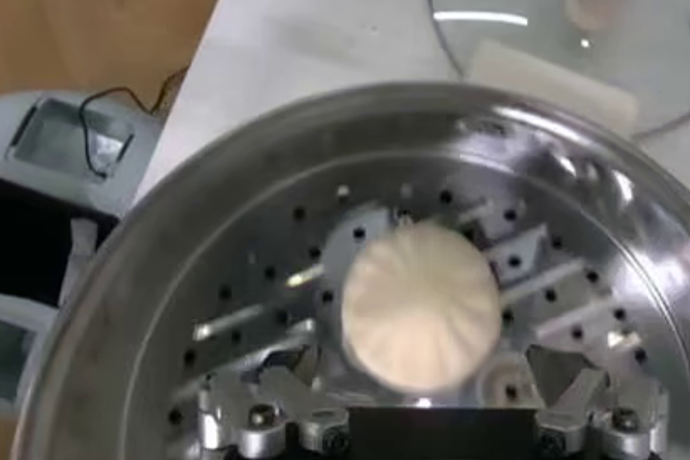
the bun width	3 in
